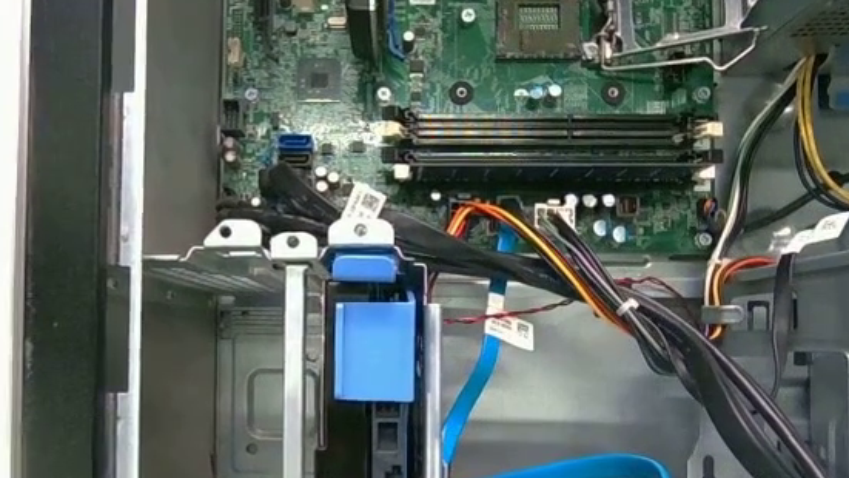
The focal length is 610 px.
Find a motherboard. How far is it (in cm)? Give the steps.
Position in the image: (429, 73)
Edge pixels: (224, 98), (715, 98)
Apparent span = 715 - 224 = 491 px
Real span ~ 24.3 cm
Distance from the camera = focal length * real span / apparent span = 610 * 24.3 / 491 = 30.2 cm
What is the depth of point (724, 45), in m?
0.28
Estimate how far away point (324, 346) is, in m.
0.16
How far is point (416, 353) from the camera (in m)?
0.17
